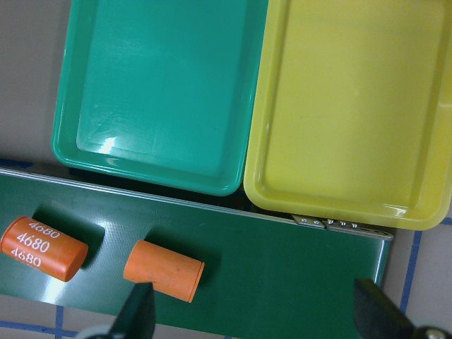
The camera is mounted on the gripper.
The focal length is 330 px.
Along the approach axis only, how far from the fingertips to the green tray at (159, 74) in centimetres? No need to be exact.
29 cm

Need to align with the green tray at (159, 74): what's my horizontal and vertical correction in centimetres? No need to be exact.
left by 10 cm, up by 15 cm

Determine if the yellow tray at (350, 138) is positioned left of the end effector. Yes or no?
no

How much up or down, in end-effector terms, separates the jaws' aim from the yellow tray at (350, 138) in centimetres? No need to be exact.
up by 7 cm

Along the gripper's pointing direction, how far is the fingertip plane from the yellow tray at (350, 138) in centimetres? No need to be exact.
29 cm

